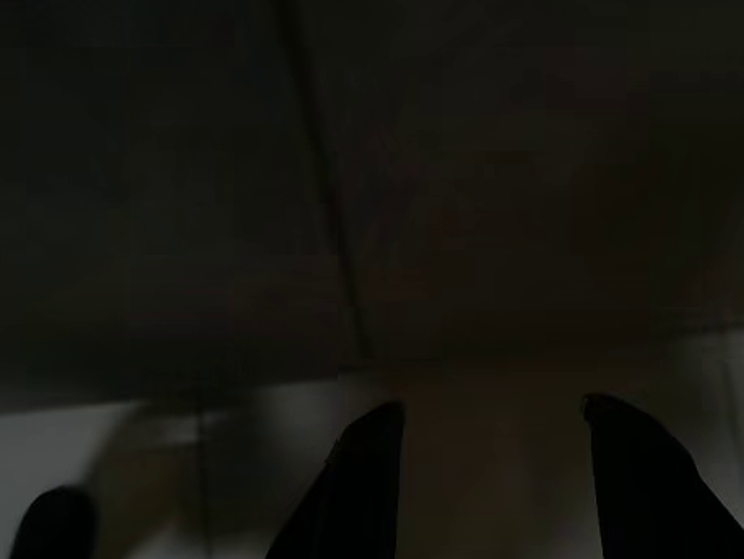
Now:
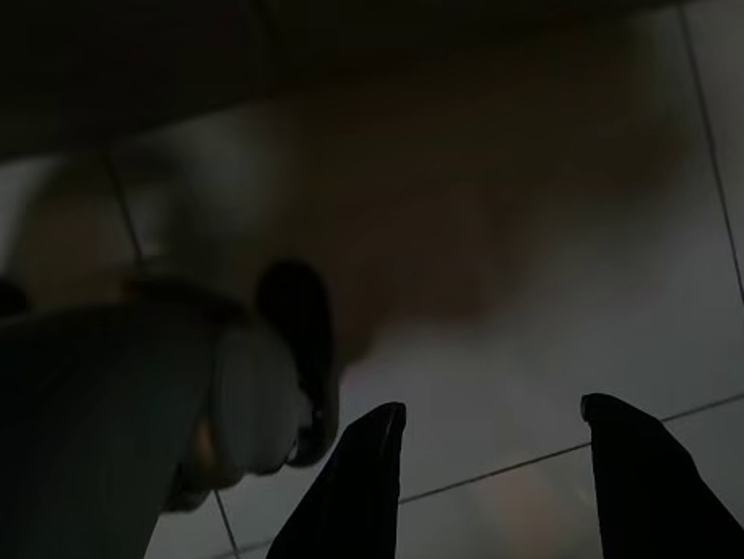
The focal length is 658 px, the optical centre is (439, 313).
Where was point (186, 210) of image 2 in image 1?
[254, 453]
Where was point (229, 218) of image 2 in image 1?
[291, 465]
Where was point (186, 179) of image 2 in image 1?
[260, 425]
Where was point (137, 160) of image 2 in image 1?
[221, 403]
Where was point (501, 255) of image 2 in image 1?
[535, 531]
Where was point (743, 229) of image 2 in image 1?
out of view
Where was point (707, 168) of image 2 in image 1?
[736, 470]
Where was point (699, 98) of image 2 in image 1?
[730, 406]
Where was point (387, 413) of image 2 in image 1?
on the gripper
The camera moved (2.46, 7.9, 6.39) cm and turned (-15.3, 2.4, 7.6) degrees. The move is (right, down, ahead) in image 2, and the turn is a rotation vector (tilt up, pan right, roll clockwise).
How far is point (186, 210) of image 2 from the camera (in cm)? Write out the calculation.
Match in image 1: (254, 453)
Lens distortion: small
Without the rotation = (254, 453) rotated by (15.3, -2.4, -7.6) degrees = (237, 301)
Shift in y = 301 - 210 = 91 px
Pixels from centre = 301 - 313 = -12 px
Depth = (focal length * move down - pixels from centre * move ahead) / shift = (658 * 7.9 - (-12) * 6.39) / 91 = (5198.2 - (-76.68)) / 91 = 5274.88 / 91 = 58.0 cm
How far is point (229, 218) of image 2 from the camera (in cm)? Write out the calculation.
Match in image 1: (291, 465)
Lens distortion: small
Without the rotation = (291, 465) rotated by (15.3, -2.4, -7.6) degrees = (276, 307)
Shift in y = 307 - 218 = 89 px
Pixels from centre = 307 - 313 = -6 px
Depth = (focal length * move down - pixels from centre * move ahead) / shift = (658 * 7.9 - (-6) * 6.39) / 89 = (5198.2 - (-38.34)) / 89 = 5236.54 / 89 = 58.8 cm
